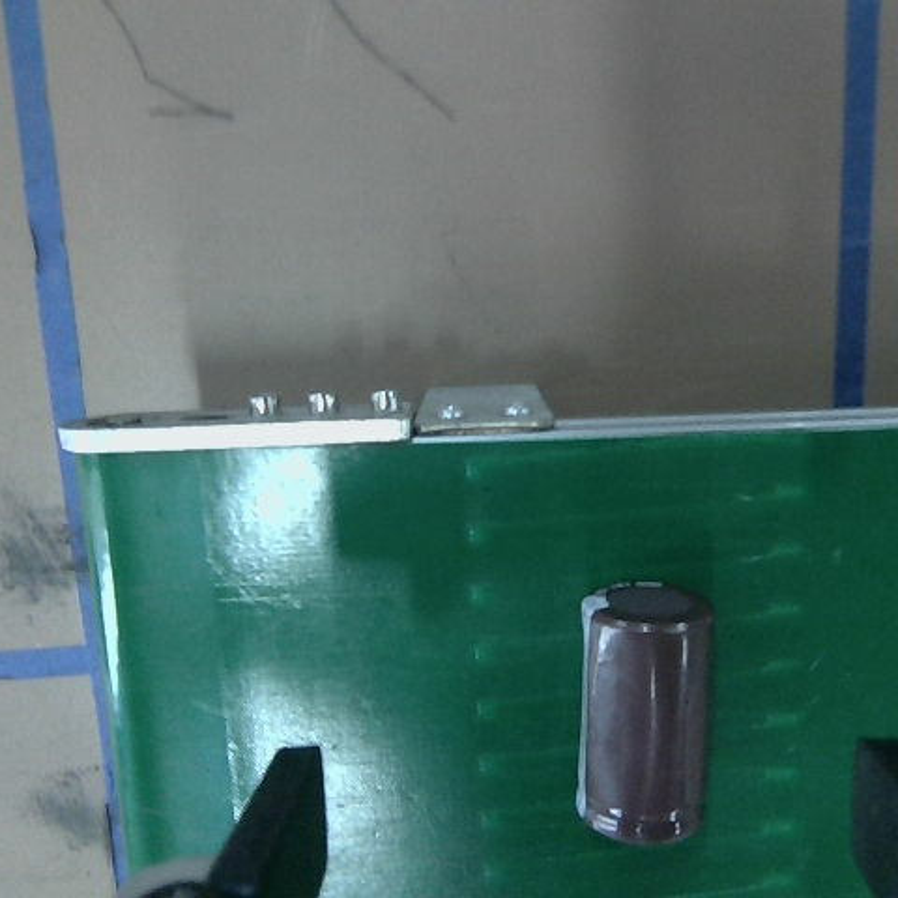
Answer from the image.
Q: How should the jaws travel relative to themselves to get to the capacitor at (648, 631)? Reply in plain English.
A: 0.7 inches to the right, 0.5 inches up and 1.5 inches forward from the fingertips.
